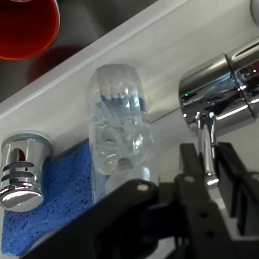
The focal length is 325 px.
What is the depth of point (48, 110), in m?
0.272
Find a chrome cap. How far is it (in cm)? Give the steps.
Pixel: (24, 169)
Opposite edges: (19, 212), (29, 131)
Span in pixels = √((29 - 19)² + (212 - 131)²) = 82 px
True span ≈ 6.9 cm
Depth = focal length · true span / span in pixels = 325 · 6.9 / 82 = 27.3 cm
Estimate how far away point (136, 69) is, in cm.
25.7
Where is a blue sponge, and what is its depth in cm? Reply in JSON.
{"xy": [58, 201], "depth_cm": 27.1}
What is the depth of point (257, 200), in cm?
10.9
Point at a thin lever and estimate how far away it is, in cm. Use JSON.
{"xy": [207, 141], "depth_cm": 17.2}
